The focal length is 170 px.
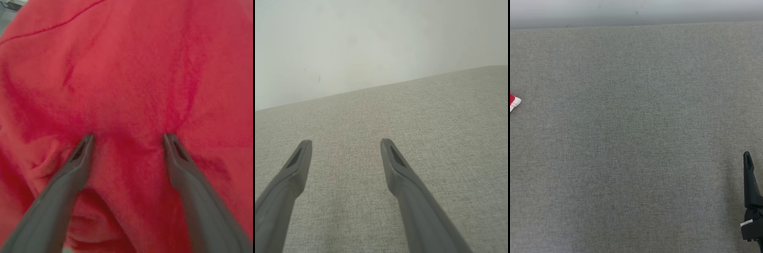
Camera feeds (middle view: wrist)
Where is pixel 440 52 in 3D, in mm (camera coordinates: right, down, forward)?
(159, -202, 520)

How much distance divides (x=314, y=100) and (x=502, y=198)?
344 mm

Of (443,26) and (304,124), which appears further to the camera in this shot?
(443,26)

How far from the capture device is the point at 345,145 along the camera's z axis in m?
0.211

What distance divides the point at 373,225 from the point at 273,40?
0.523 m

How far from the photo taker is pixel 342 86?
53.0 cm

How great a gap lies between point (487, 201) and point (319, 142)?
0.617ft

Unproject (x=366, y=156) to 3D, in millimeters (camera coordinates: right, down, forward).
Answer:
(-17, 34, 193)

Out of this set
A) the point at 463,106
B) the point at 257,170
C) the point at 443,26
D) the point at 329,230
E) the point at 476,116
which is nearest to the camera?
the point at 329,230

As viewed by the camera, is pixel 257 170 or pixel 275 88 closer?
pixel 257 170

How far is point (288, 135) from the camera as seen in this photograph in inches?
9.58

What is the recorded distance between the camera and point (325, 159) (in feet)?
0.635

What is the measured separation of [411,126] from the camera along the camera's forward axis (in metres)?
0.231

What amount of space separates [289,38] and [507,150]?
1.708ft

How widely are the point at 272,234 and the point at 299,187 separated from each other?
2.8cm

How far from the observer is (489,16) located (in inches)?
19.36

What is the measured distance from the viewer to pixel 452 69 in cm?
54.9

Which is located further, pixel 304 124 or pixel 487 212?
pixel 304 124

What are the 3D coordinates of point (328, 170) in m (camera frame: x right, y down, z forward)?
(-0.058, 0.048, 0.180)

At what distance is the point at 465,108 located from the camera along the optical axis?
0.839ft

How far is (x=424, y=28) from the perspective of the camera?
48.4 centimetres

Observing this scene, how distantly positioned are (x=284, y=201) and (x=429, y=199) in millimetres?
61

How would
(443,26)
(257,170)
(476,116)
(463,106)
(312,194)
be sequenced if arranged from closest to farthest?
1. (312,194)
2. (257,170)
3. (476,116)
4. (463,106)
5. (443,26)
